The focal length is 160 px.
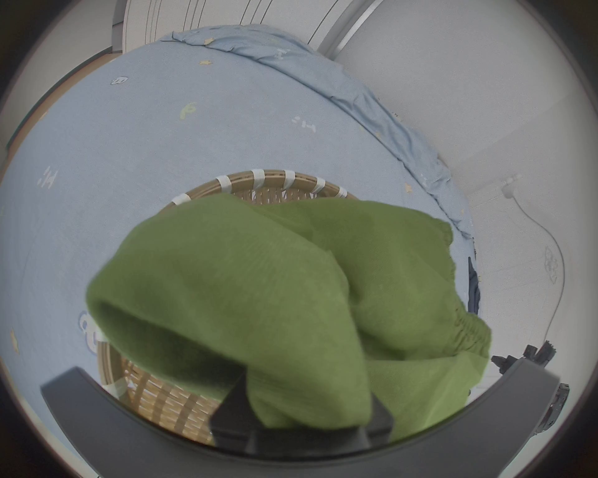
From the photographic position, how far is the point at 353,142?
32.6cm

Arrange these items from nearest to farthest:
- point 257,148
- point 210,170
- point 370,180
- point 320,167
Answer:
point 210,170 → point 257,148 → point 320,167 → point 370,180

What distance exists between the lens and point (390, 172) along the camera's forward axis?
1.192ft

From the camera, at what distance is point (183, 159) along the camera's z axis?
0.489ft

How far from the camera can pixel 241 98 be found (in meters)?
0.22

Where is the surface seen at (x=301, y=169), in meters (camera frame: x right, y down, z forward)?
(0.004, -0.101, 0.220)

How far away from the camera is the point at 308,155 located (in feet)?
0.78

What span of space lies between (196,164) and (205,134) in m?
0.06

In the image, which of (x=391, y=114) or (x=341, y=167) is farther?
(x=391, y=114)

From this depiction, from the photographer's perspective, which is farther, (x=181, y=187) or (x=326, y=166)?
(x=326, y=166)

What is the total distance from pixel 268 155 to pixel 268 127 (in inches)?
2.61

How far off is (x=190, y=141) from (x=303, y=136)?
0.588 ft

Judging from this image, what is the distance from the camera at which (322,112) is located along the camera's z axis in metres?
0.32

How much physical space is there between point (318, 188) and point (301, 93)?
14.05 inches

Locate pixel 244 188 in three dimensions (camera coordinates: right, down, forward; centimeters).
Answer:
(-3.9, -3.7, 11.0)

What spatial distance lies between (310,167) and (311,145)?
0.06 m

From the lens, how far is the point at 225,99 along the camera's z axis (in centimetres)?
20.5

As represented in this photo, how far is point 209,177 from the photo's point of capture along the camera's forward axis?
157 mm

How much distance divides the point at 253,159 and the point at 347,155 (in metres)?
0.19

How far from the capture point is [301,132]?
0.25 m

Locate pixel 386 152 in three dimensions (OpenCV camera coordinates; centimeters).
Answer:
(26.2, -25.8, 40.7)

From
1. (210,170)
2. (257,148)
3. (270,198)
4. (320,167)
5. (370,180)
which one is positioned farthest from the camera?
(370,180)

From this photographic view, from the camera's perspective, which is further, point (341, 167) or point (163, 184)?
point (341, 167)
